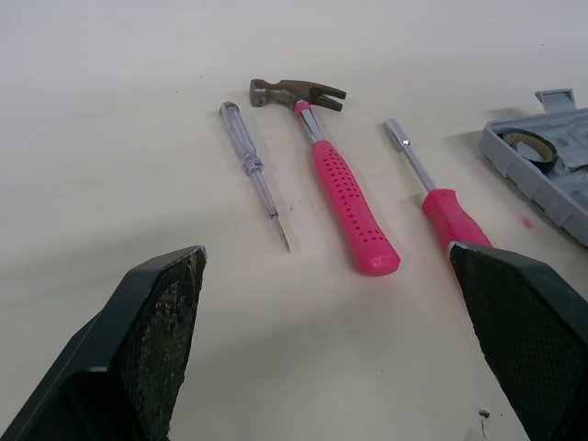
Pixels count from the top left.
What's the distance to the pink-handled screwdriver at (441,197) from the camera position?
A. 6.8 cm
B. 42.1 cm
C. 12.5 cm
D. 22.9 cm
D

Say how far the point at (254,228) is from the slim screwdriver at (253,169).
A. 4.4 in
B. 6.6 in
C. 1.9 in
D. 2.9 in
C

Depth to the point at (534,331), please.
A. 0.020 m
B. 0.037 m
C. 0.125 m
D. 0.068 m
D

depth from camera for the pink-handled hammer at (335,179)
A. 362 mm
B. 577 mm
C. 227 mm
C

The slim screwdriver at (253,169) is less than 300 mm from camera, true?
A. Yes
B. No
A

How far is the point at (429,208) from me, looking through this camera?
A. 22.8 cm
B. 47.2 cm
A

